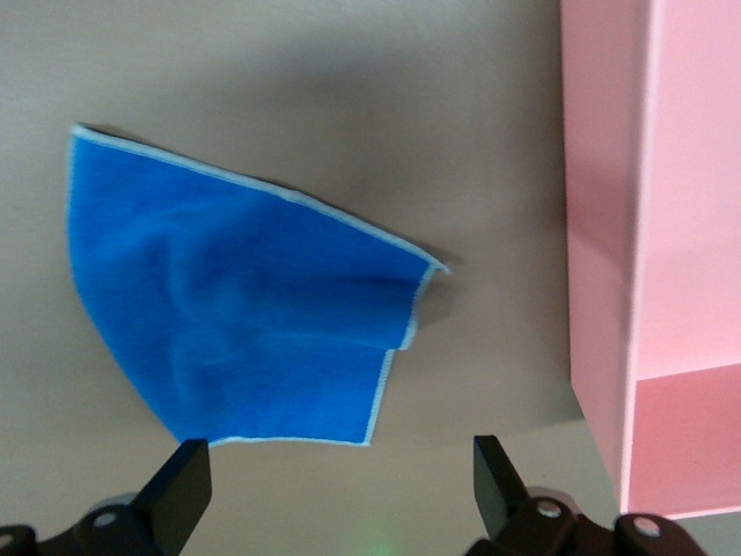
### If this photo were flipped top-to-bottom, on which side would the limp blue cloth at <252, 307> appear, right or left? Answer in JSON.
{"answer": "left"}

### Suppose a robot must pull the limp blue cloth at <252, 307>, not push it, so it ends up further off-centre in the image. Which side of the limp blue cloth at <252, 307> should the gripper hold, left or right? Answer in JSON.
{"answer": "left"}

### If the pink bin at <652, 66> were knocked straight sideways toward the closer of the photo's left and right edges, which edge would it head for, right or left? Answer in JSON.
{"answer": "right"}

